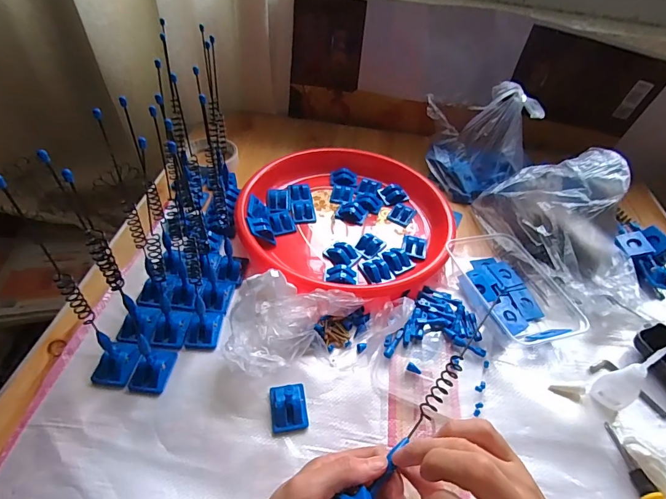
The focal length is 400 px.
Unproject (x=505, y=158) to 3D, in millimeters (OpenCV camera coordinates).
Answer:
(272, -143, 628)

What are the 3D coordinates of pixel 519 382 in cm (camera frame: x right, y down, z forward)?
(20.8, 14.8, 44.0)

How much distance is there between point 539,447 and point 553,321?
0.18 m

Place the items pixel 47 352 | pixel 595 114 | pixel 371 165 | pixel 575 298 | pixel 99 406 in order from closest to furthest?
pixel 99 406
pixel 47 352
pixel 575 298
pixel 371 165
pixel 595 114

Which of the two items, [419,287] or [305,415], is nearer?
[305,415]

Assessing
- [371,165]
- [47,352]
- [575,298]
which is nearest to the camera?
[47,352]

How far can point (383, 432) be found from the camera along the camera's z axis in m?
0.39

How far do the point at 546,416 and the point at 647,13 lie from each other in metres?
0.78

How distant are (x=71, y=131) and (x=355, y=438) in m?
0.92

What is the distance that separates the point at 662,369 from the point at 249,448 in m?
0.45

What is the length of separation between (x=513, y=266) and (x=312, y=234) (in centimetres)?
28.3

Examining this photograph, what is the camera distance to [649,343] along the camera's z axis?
458mm

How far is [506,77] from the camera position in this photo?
71.6 centimetres

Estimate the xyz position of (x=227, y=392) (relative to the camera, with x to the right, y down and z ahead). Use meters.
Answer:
(-0.104, 0.142, 0.401)

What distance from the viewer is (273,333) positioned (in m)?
0.41

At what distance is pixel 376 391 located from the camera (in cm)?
41.6

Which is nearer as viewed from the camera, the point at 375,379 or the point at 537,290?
the point at 375,379

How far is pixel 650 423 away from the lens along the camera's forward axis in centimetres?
41.5

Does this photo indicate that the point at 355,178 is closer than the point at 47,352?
No

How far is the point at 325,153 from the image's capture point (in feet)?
2.15

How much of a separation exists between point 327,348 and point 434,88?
556 mm

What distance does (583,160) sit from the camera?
0.53m

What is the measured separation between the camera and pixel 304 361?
431 mm
